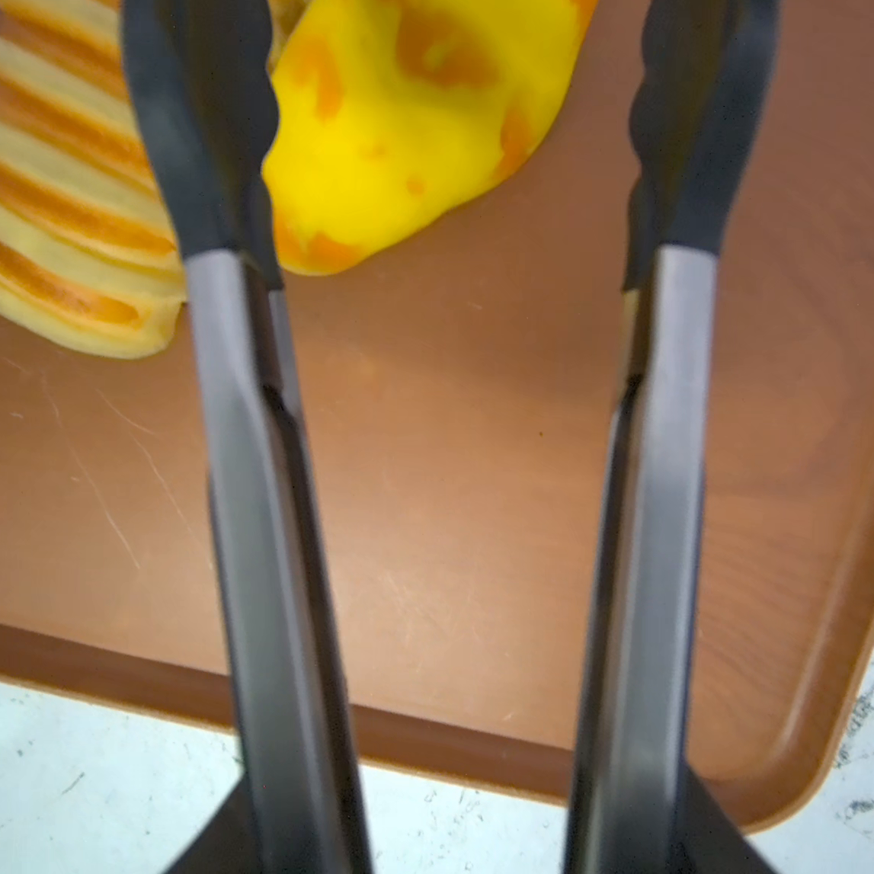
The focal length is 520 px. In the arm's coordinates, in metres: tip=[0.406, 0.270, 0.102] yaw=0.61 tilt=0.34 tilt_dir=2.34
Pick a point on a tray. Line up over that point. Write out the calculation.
Tray: at (452, 450)
Where the gripper would land: (469, 534)
Offset right in the image ≈ -0.005 m
Offset up in the image ≈ 0.026 m
Image right, in the arm's axes = (cos(yaw), sin(yaw)) = (cos(0.61), sin(0.61)) = (0.820, 0.573)
Image up, in the arm's axes = (-sin(yaw), cos(yaw)) = (-0.573, 0.820)
Move = offset right × image right + offset up × image up = -0.005 × (0.820, 0.573) + 0.026 × (-0.573, 0.820) = (-0.019, 0.018) m
Target = tip + move = (0.406, 0.270) + (-0.019, 0.018) = (0.387, 0.288) m
Distance to move = √((-0.019)² + 0.018²) = 0.026 m
Lined up before the move (within 0.02 m)? 0.026 ≥ 0.02, so no
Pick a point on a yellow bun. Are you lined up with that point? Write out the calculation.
Yellow bun: at (419, 110)
Where the gripper would land: (469, 534)
Offset right in the image ≈ -0.009 m
Offset up in the image ≈ 0.109 m
Image right, in the arm's axes = (cos(yaw), sin(yaw)) = (cos(0.61), sin(0.61)) = (0.820, 0.573)
Image up, in the arm's axes = (-sin(yaw), cos(yaw)) = (-0.573, 0.820)
Move = offset right × image right + offset up × image up = -0.009 × (0.820, 0.573) + 0.109 × (-0.573, 0.820) = (-0.070, 0.084) m
Target = tip + move = (0.406, 0.270) + (-0.070, 0.084) = (0.336, 0.354) m
Distance to move = √((-0.070)² + 0.084²) = 0.109 m
Lined up (within 0.02 m)? 0.109 ≥ 0.02, so no
